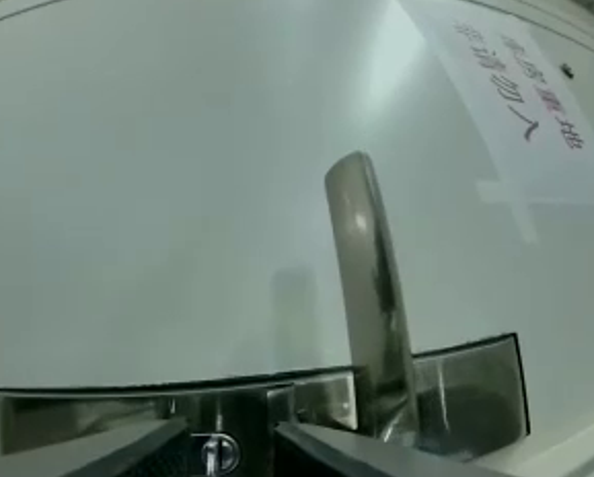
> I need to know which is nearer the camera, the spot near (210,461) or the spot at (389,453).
The spot at (389,453).
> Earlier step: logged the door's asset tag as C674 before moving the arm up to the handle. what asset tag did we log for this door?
C674
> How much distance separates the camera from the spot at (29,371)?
12.4 cm.
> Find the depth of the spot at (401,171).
22.5 cm.
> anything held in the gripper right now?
nothing that I can see
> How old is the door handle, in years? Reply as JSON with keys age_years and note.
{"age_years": null, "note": "can't tell the handle's age from a photo"}
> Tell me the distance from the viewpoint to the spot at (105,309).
14.8 cm.
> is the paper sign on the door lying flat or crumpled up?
It's lying flat against the door.
